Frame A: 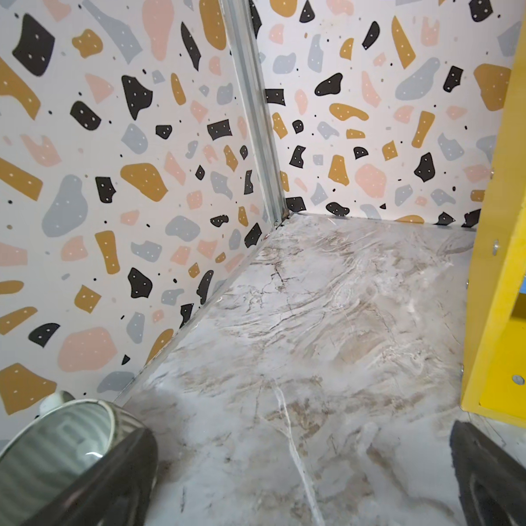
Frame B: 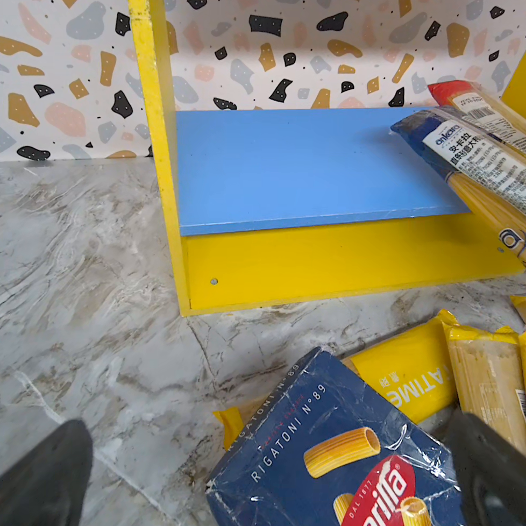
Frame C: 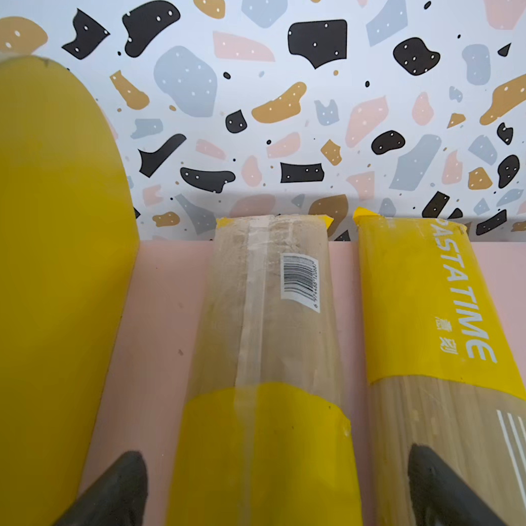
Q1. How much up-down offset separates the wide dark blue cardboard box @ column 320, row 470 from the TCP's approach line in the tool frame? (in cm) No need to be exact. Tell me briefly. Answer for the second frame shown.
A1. Roughly 18 cm down.

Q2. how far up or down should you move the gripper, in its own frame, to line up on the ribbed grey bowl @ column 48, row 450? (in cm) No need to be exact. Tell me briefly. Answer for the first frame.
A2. 13 cm down.

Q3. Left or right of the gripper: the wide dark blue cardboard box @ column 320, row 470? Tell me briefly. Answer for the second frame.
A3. From what I can see, right.

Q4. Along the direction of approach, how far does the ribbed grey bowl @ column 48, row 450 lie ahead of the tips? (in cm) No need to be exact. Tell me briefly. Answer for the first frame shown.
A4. Estimated 9 cm.

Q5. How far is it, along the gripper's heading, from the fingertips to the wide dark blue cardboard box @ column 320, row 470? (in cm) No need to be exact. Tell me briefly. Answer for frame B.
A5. Looks like 10 cm.

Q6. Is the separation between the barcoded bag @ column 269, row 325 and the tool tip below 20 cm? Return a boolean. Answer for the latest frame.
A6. True

